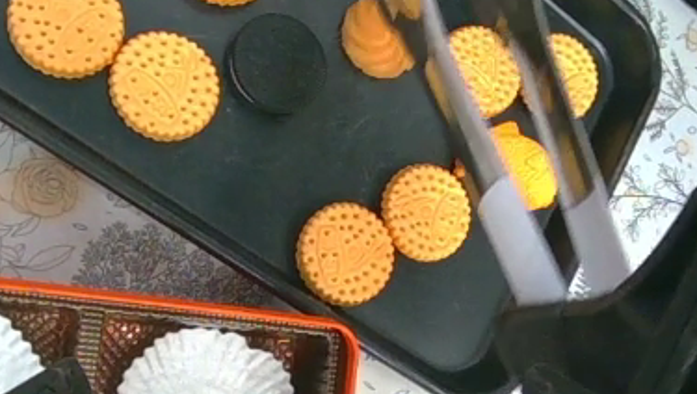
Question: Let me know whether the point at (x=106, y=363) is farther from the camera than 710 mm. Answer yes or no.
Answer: no

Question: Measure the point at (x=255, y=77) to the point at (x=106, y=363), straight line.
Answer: approx 146 mm

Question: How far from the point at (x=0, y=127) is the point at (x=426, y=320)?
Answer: Around 219 mm.

